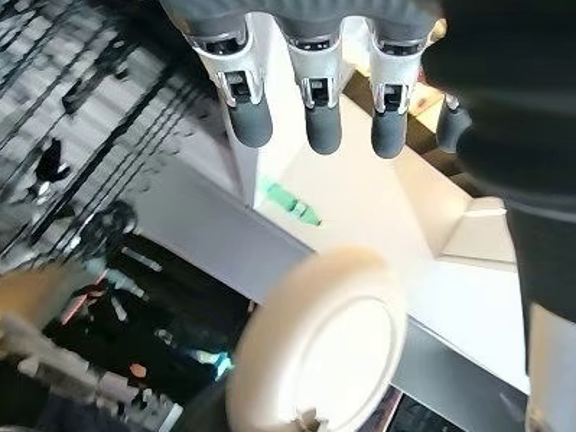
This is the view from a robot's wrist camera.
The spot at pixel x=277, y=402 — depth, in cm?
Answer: I'd say 32.9 cm.
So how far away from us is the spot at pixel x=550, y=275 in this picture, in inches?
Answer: Approximately 3.2 in.
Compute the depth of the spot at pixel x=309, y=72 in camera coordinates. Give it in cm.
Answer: Close to 15.9 cm.
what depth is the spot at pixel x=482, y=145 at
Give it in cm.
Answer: About 6.8 cm from the camera.
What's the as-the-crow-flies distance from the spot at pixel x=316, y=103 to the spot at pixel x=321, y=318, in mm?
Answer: Approximately 195 mm.
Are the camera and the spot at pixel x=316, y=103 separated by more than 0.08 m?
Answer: yes
